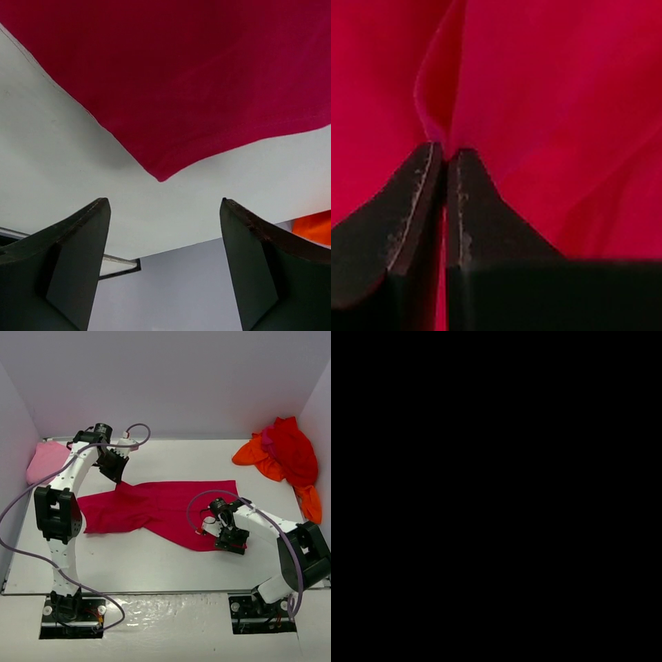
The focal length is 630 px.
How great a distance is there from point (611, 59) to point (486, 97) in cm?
5.2

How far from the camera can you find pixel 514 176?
10.45 inches

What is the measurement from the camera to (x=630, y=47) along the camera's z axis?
246 millimetres

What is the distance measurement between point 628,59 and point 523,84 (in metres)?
0.044

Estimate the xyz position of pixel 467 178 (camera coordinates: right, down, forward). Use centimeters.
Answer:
(-0.6, 0.2, 12.1)

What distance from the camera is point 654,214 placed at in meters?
0.276

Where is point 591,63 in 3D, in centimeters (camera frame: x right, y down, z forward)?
(3.7, -4.0, 24.4)

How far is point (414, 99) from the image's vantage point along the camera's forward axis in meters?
0.249

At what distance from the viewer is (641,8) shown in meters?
0.239

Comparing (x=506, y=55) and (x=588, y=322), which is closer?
(x=588, y=322)

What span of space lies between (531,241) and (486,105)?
0.151 metres

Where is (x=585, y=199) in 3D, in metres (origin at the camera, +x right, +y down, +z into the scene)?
(0.038, 0.014, 0.278)

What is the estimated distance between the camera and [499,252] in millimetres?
86

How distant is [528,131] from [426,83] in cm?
4.6

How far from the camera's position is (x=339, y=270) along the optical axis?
79mm

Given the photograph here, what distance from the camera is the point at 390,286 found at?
0.073 m

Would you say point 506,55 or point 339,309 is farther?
point 506,55

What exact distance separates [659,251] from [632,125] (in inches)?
2.36

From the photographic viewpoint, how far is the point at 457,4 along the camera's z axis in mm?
224
